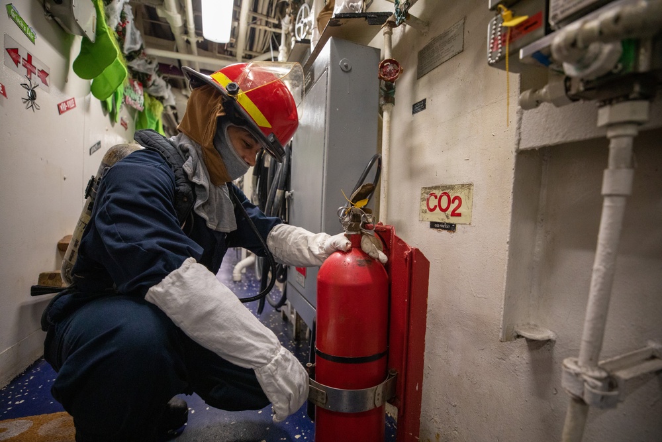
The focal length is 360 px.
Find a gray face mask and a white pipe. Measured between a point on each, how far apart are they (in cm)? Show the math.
Gray face mask: pixel (229, 151), depth ~ 99.7 cm
White pipe: pixel (385, 137), depth ~ 117.0 cm
Gap in the image plane ~ 46.6 cm
Depth gap = 117.0 - 99.7 = 17.3 cm
Distance = sqrt(gap in the image plane**2 + depth gap**2) = sqrt(46.6**2 + 17.3**2) = 49.7 cm
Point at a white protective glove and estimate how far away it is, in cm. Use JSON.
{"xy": [231, 333], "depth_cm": 72.9}
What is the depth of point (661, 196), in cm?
63.6
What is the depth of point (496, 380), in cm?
86.7
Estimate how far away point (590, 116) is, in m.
0.647
